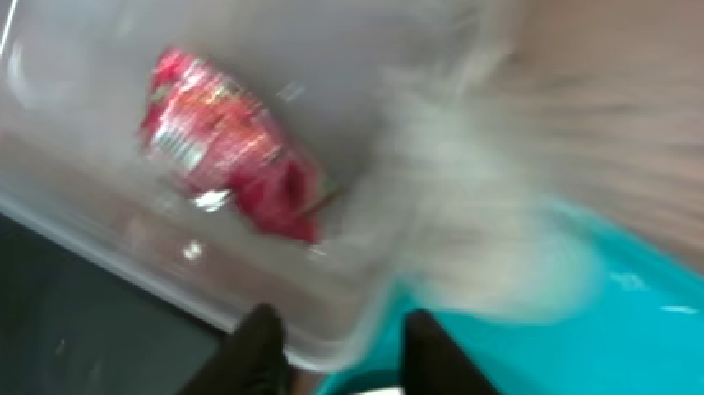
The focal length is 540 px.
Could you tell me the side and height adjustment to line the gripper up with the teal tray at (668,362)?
Right 17 centimeters / down 15 centimeters.

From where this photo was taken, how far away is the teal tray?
Around 27 centimeters.

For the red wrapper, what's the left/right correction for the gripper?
Left 7 centimeters.

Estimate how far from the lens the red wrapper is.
Around 31 centimeters.

